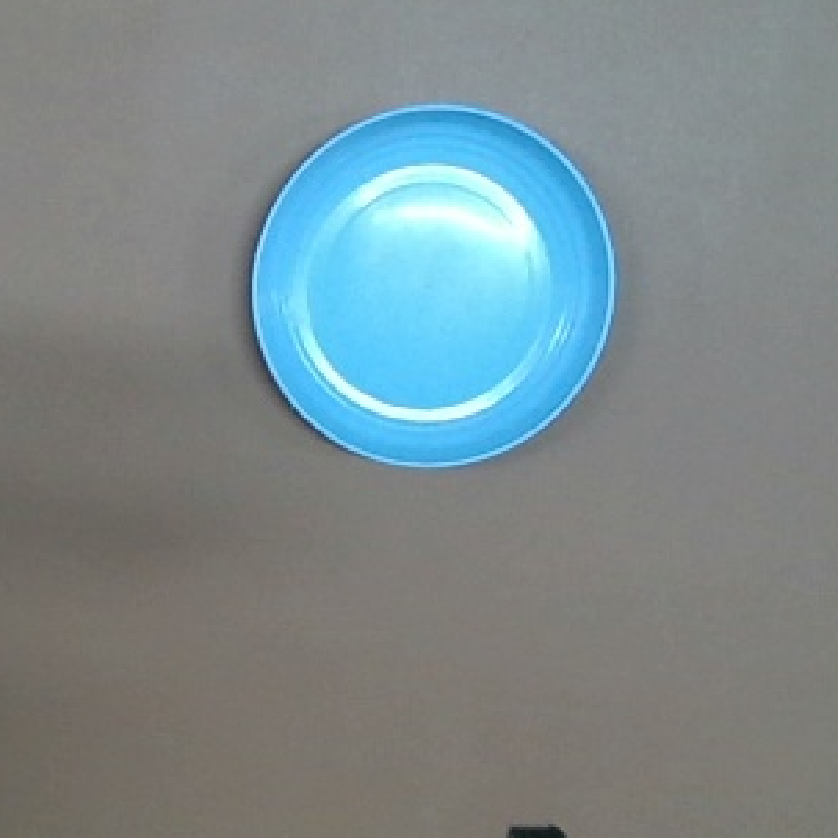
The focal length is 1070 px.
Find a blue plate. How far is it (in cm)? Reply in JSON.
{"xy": [435, 269], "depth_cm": 59.6}
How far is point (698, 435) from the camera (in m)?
0.615
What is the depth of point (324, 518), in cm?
63.6
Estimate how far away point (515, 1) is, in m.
0.567
